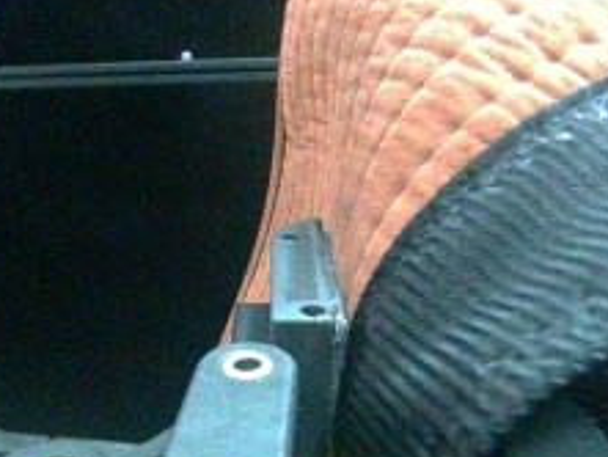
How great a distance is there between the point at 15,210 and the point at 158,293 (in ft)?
1.139

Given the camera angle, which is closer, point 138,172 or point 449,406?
point 449,406

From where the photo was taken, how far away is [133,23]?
121.4 centimetres

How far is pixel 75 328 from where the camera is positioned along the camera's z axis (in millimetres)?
1322

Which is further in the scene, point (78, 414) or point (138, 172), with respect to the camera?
point (78, 414)

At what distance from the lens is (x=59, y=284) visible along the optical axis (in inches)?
50.81

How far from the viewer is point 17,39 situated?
1.236 meters

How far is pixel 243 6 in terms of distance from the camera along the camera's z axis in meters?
1.195

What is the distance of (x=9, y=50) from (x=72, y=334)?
626 millimetres

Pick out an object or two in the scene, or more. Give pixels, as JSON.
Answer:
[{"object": "black sweatband", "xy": [581, 284]}]

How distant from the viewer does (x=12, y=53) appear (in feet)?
4.081

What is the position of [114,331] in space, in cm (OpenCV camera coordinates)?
(-42.7, 23.3, 131.8)

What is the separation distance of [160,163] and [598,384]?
44.99 inches

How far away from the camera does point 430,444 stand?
0.221 feet

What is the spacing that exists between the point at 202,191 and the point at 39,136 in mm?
344

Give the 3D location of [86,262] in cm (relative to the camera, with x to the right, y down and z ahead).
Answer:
(-47.0, 7.5, 127.0)

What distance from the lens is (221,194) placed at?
1.200 metres

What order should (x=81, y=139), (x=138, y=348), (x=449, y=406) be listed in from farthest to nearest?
1. (x=138, y=348)
2. (x=81, y=139)
3. (x=449, y=406)
